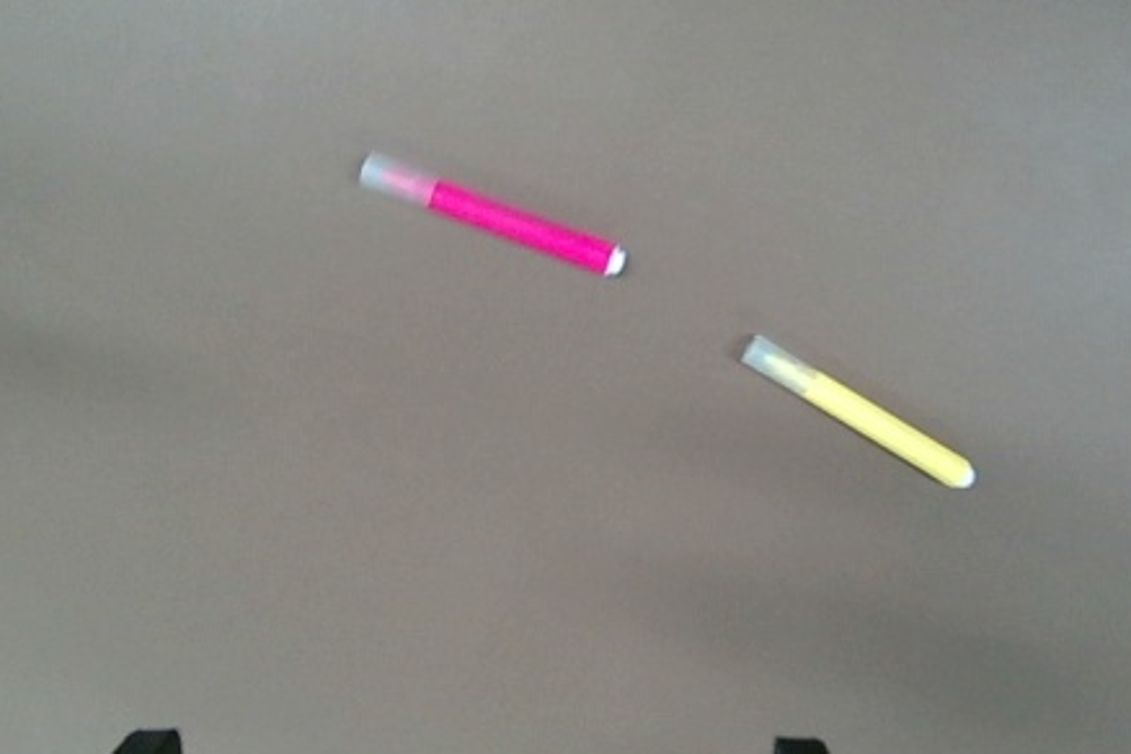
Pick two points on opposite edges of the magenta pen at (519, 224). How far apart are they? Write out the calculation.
Physical size ≈ 13.5 cm
Endpoints: (362, 166), (623, 264)
Size in pixels = √((623 − 362)² + (264 − 166)²) = 279 px
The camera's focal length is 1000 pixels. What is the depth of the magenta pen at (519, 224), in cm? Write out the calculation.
Depth = focal length × physical size ÷ size in pixels = 1000 × 13.5 ÷ 279 = 48.4 cm
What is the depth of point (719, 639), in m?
0.54
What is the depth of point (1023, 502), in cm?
51.0
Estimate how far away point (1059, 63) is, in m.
0.46
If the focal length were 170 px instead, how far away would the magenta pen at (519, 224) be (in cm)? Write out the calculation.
Depth = focal length × physical size ÷ size in pixels = 170 × 13.5 ÷ 279 = 8.2 cm
